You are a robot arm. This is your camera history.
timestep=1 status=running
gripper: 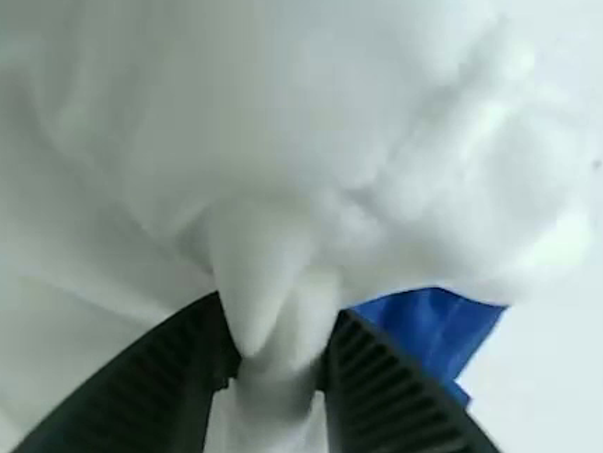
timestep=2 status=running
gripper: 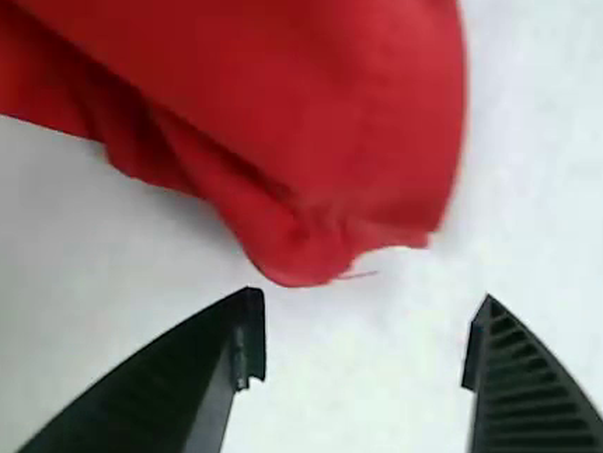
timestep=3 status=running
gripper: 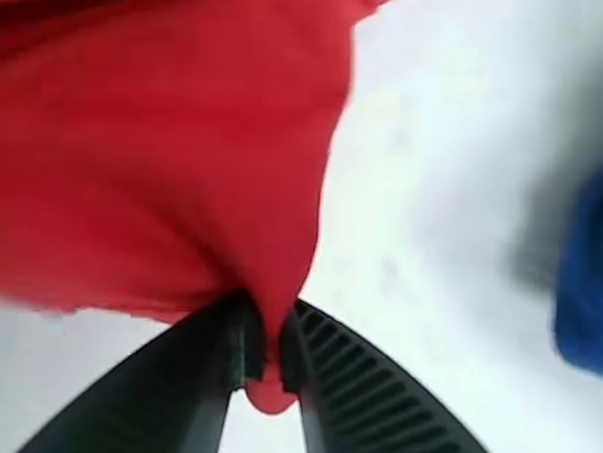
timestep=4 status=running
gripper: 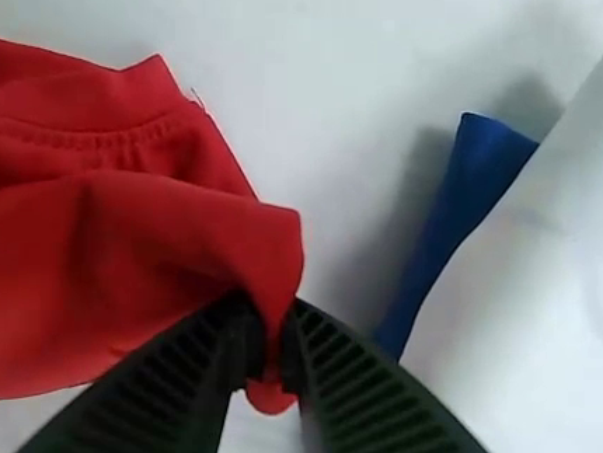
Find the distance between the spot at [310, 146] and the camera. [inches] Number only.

7.3

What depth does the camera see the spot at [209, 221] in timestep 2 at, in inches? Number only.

5.2

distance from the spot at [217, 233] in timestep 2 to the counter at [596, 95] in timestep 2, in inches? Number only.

3.3

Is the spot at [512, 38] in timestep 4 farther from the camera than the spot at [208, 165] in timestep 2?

Yes.

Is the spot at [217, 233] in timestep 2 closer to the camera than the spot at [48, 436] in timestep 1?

No.

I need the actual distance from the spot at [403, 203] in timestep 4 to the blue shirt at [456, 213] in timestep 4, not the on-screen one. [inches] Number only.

0.8

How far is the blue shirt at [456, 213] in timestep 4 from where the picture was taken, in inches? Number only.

6.8

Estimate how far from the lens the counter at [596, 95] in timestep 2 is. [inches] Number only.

5.1

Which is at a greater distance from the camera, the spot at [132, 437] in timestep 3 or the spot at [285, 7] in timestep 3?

spot at [285, 7] in timestep 3

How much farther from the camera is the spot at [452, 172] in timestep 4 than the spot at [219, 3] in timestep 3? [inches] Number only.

1.5

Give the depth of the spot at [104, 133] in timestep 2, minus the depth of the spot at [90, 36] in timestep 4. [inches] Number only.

-2.1

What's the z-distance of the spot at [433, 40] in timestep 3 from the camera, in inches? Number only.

5.9

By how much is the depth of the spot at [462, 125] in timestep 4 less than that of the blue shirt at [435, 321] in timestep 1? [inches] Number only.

1.6

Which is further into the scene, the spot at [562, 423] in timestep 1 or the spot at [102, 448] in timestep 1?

spot at [562, 423] in timestep 1

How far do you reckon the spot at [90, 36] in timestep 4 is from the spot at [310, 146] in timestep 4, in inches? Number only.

2.7

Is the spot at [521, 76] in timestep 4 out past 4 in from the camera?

Yes.

